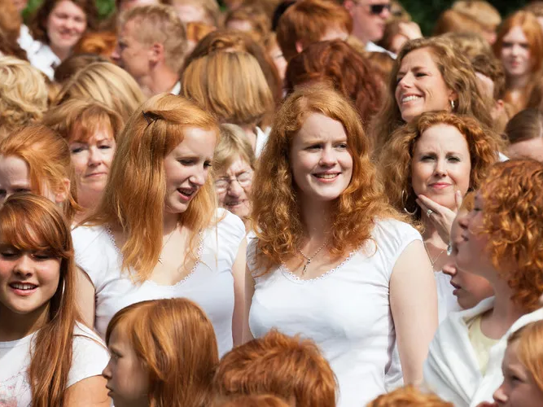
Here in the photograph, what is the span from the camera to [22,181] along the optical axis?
10.6 meters

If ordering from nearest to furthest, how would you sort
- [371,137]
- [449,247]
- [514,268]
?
[514,268]
[449,247]
[371,137]

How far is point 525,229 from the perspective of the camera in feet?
22.0

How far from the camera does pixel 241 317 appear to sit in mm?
9598

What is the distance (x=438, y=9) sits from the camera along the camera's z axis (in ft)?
102

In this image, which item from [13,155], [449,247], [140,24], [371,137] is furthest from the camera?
[140,24]

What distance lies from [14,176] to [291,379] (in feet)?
14.6

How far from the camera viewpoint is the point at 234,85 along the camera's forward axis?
13.0m

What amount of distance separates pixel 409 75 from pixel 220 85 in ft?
3.60

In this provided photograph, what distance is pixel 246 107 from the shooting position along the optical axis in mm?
12990

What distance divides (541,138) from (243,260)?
11.8 ft

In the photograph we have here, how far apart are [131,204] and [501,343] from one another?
278cm

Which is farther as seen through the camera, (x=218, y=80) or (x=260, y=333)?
(x=218, y=80)

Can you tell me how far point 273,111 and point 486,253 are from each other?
22.1ft

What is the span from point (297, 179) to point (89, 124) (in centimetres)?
298

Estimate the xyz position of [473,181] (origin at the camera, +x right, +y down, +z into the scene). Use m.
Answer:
(0.93, -0.10, 10.64)

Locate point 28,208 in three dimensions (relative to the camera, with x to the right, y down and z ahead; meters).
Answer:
(-0.87, 0.02, 8.25)

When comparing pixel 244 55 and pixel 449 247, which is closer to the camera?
pixel 449 247

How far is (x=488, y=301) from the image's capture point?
7.19 meters

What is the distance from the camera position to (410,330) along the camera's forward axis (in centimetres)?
823

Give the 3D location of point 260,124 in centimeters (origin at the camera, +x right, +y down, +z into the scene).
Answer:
(-6, -49, 1412)

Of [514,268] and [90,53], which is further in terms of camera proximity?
[90,53]

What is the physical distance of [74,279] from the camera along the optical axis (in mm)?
8400
